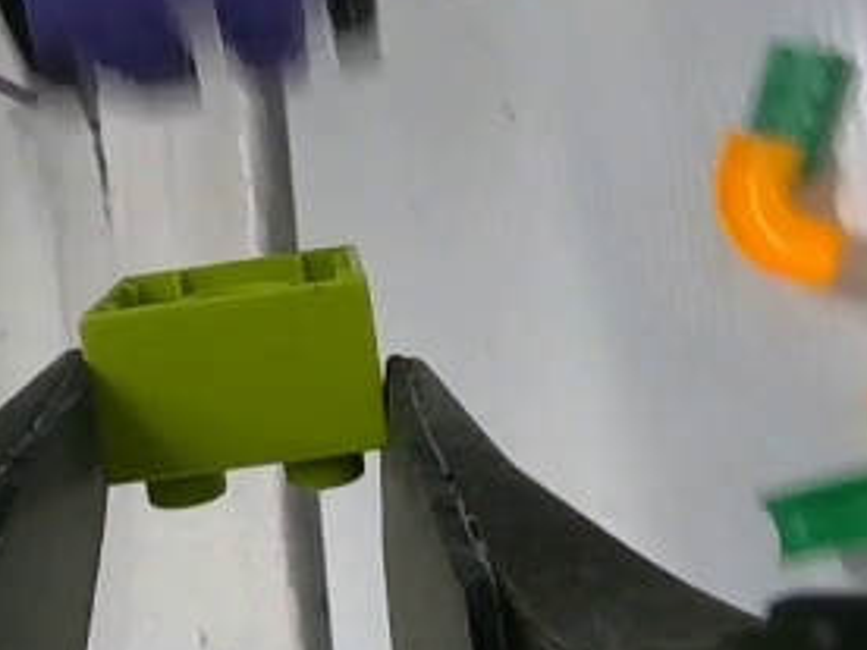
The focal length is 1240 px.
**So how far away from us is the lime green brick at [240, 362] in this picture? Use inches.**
Approximately 5.2 in.

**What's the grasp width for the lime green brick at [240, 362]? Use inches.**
Approximately 1.2 in.

